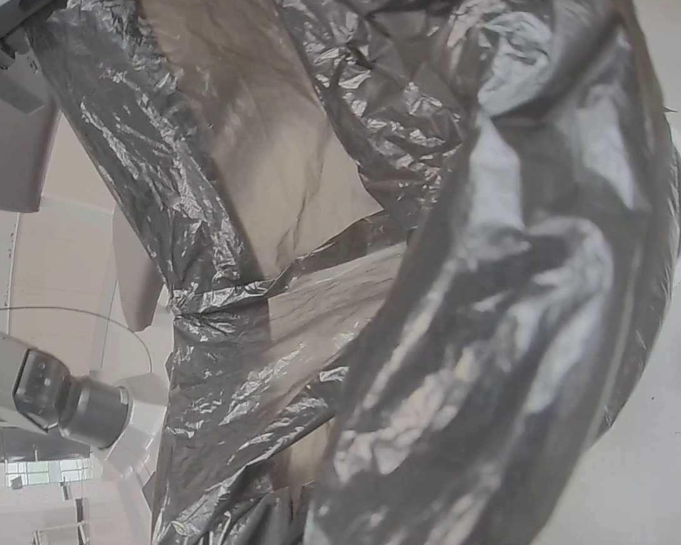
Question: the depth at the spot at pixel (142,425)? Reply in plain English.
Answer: The camera sees the spot at pixel (142,425) at a depth of 12.3 inches.

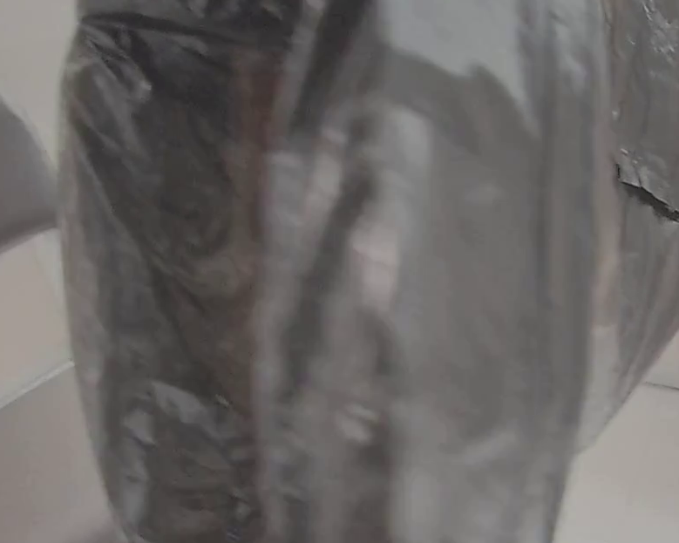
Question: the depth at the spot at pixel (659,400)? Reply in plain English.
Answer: The camera sees the spot at pixel (659,400) at a depth of 30.9 inches.

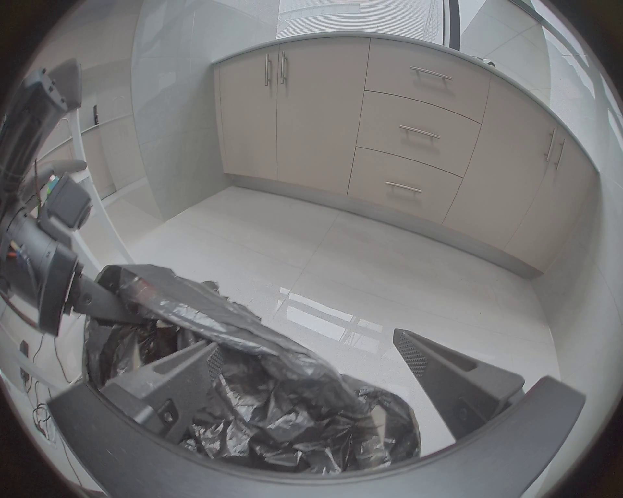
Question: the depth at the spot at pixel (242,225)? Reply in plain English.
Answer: The camera sees the spot at pixel (242,225) at a depth of 27.8 inches.

